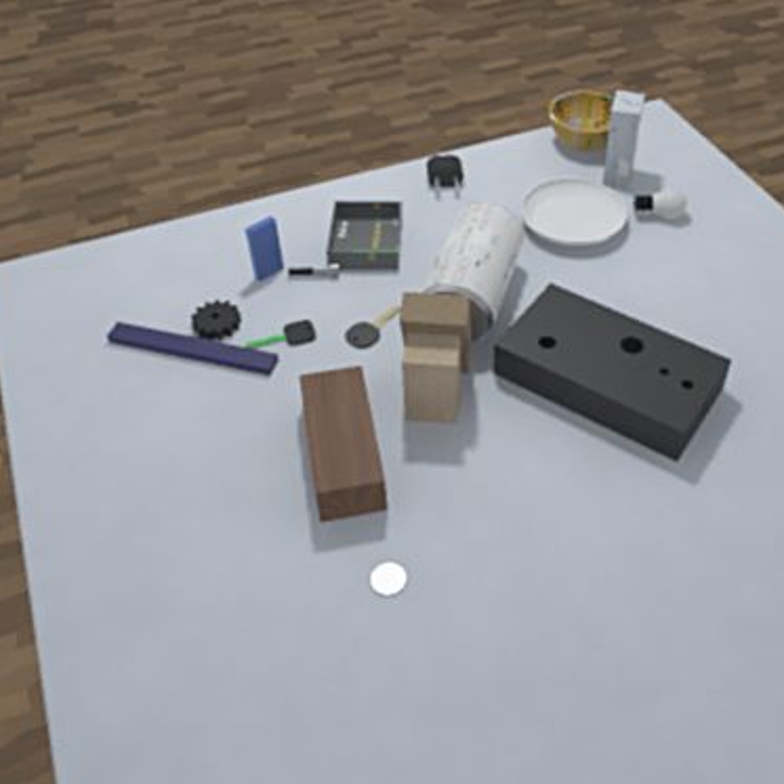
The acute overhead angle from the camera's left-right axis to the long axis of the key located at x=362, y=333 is 46 deg.
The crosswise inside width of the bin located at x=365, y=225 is 62 mm.
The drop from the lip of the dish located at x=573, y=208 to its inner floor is 13 mm.
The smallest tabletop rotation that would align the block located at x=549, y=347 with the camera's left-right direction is 37 deg.
